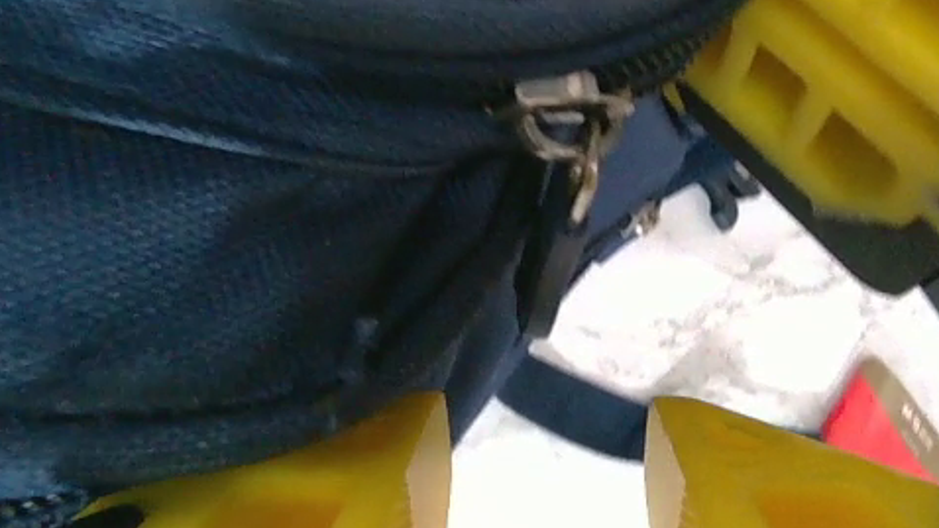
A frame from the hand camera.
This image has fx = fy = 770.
In photo terms, if a rope tied to the backpack near (301, 20) is pulled leftwards, does the backpack near (301, 20) move toward the centre or away from the centre?
away from the centre

Using clock directions with 12 straight ahead, is the red packet near (879, 422) nearer 3 o'clock or 9 o'clock for someone in front of the camera facing it?
9 o'clock

